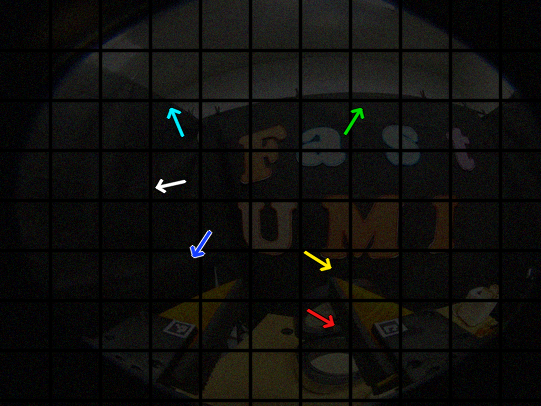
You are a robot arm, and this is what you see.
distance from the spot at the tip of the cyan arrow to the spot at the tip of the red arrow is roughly 131.4 cm
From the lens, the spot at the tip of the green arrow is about 72.8 cm away.
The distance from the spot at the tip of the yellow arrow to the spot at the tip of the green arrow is 90.0 cm.
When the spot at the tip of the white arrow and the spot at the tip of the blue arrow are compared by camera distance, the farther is the spot at the tip of the blue arrow.
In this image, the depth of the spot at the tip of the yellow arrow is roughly 73.9 cm.
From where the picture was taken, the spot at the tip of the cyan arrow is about 80.2 cm away.
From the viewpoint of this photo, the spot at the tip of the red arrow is 36.6 cm away.
